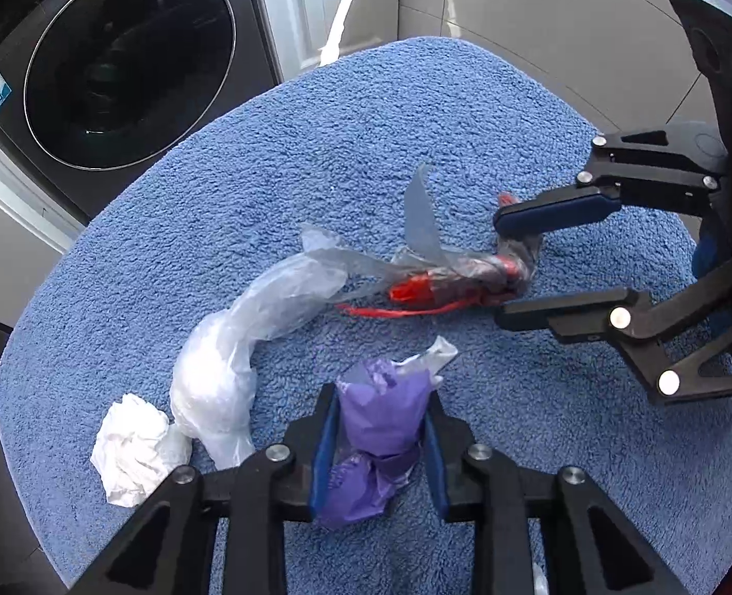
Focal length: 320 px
Query: So how far away from us is the point at 524,374 in this picture? Answer in millimetres.
Result: 125 mm
Query: closer to camera: the point at 276,293 or the point at 325,459?
Result: the point at 325,459
Query: What's the distance to the point at 637,260 from the camera position? Answer in millimetres.
Result: 141 mm
Query: The point at 583,187 or the point at 589,480, which one's closer?
Result: the point at 589,480
Query: What is the distance between the camera and the point at 373,514? Answer in millimetres.
Result: 88 mm
Query: Estimate how far the point at 276,293 lies from the point at 583,187 in the physical scene. Answer in millimetres.
Result: 134 mm
